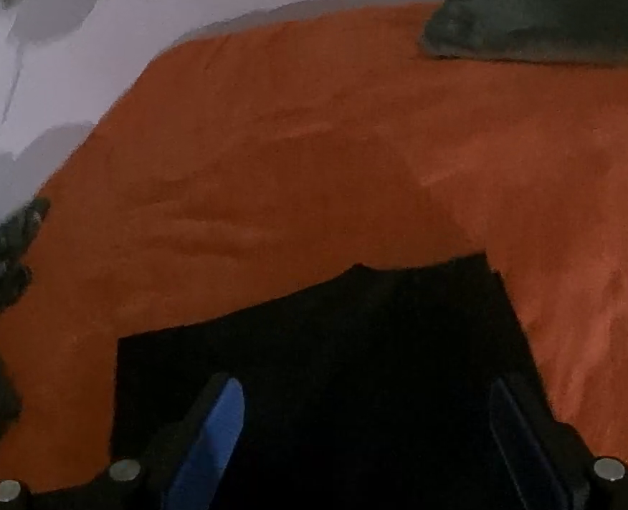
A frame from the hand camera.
Prompt: What's the extra depth of the spot at (x=222, y=26) beyond the spot at (x=559, y=139)?
Response: Around 69.3 cm, I think.

Prompt: closest to cam between the spot at (x=144, y=145) and the spot at (x=315, y=381)?
Response: It looks like the spot at (x=315, y=381) is nearer.

Prompt: When you look at this photo, can you tell me which of the two, the spot at (x=563, y=18) or the spot at (x=175, y=39), is positioned farther away from the camera that took it?
Response: The spot at (x=175, y=39), I'd say.

Prompt: Between the spot at (x=175, y=39) and the spot at (x=222, y=26), how far is it?
Response: ~16.0 cm

Prompt: Give the depth of the spot at (x=386, y=311) relative to the camera.
Response: The depth is 32.6 cm.

Prompt: Judging from the image, how far is the spot at (x=563, y=18) from the spot at (x=386, y=311)?
Response: Looks like 55.5 cm.

